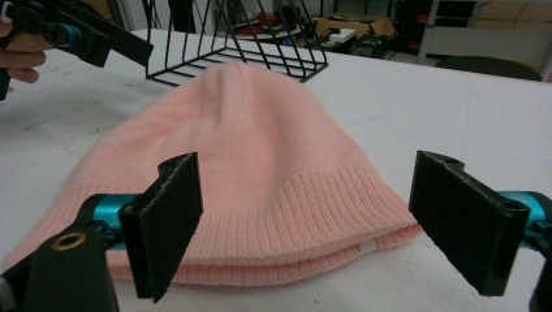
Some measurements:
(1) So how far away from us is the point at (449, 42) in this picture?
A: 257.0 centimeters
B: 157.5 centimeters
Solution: B: 157.5 centimeters
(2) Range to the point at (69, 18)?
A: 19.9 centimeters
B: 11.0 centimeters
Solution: A: 19.9 centimeters
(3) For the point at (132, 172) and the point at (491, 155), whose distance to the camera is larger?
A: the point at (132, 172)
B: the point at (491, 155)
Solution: B: the point at (491, 155)
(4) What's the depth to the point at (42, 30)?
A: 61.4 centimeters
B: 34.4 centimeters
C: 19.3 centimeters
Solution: C: 19.3 centimeters
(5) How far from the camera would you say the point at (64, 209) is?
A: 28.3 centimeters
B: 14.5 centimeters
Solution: B: 14.5 centimeters
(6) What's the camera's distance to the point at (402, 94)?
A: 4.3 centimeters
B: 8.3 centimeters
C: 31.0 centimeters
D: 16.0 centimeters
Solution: C: 31.0 centimeters
